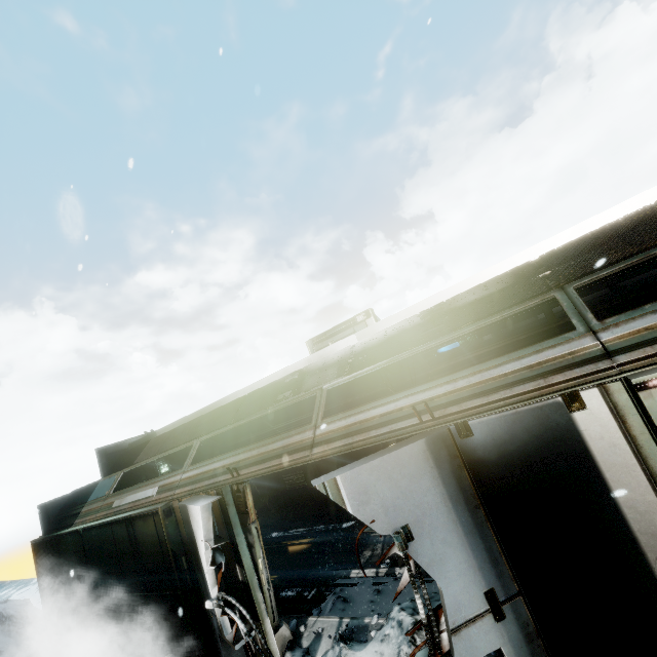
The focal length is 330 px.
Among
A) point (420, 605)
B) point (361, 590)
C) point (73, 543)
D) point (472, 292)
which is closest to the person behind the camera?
point (420, 605)

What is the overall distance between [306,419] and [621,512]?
11.2 meters

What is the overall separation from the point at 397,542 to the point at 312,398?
942 cm

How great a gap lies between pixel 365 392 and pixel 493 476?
8.44 m

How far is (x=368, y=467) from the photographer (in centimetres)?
323

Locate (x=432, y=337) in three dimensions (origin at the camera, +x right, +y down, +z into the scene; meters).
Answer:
(1.75, 0.15, 5.50)

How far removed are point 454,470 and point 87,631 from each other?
1015 cm

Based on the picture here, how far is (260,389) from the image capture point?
8.53m

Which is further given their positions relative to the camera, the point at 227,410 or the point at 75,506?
the point at 75,506

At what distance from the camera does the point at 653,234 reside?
4215mm

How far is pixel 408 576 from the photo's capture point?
10.2 ft

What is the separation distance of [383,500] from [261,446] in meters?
2.94

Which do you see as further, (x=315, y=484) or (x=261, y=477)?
(x=261, y=477)

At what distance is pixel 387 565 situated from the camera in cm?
729

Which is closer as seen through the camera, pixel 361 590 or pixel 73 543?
pixel 361 590

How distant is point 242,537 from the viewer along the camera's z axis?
5.27 meters

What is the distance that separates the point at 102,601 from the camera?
739 cm

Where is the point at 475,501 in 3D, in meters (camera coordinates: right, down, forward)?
(1.46, 1.71, 3.25)

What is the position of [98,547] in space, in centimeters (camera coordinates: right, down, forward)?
(-520, 495, 742)

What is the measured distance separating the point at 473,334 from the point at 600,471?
6.80 m

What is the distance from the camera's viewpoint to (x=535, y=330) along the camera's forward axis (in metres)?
8.97

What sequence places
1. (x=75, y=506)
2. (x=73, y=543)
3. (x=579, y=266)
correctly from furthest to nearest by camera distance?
(x=75, y=506), (x=73, y=543), (x=579, y=266)

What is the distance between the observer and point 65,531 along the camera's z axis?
8.49 metres
